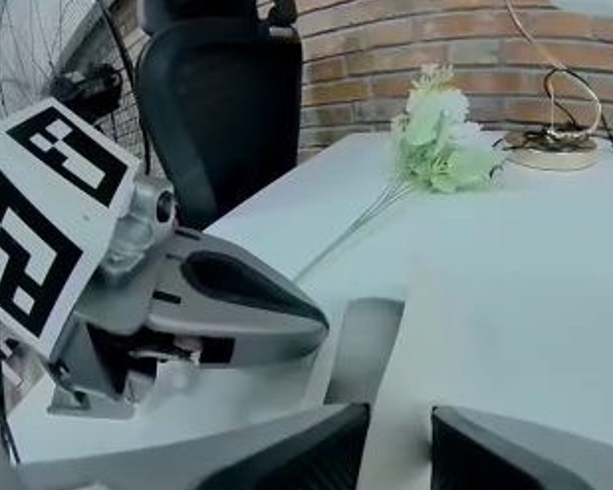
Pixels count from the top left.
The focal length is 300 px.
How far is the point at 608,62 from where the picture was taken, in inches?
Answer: 13.3 inches.
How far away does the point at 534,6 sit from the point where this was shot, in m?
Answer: 0.380 meters.
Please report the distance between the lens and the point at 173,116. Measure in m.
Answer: 0.358 meters.
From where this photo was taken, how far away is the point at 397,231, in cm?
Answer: 30.3 centimeters.
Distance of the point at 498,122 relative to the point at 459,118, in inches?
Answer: 13.3 inches.
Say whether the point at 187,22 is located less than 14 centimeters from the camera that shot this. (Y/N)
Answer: N.
